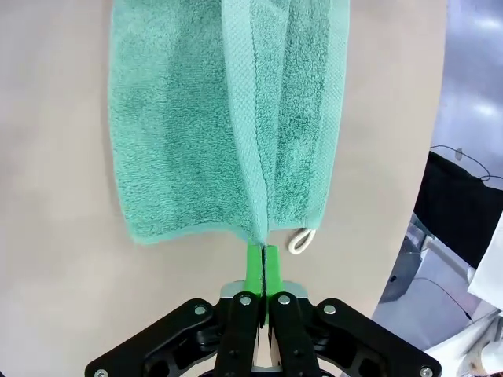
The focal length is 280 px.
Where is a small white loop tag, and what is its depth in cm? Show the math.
Position in the image: (302, 237)
Edge pixels: (290, 252), (313, 229)
Size in the image = sqrt((313 - 290)^2 + (252 - 229)^2) = 33 px
Real size ≈ 3.1 cm
Distance from the camera = focal length * real size / size in the image = 280 * 3.1 / 33 = 26.3 cm
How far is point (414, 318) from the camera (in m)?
1.976
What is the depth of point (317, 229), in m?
0.265
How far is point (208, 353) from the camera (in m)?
0.101
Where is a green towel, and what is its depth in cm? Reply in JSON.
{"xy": [215, 173], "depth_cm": 20.6}
